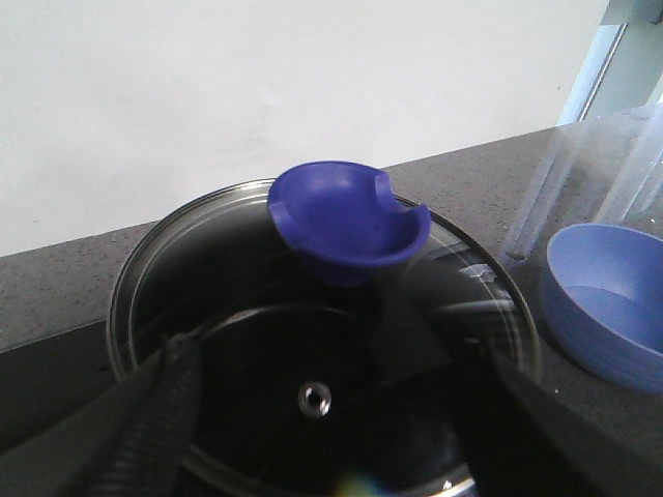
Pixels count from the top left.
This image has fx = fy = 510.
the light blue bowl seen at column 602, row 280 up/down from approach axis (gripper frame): 12cm down
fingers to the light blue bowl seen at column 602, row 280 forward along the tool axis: 29cm
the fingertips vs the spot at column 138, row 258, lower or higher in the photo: lower
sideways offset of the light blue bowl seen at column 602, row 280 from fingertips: 23cm to the right
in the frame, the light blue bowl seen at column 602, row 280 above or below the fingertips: above
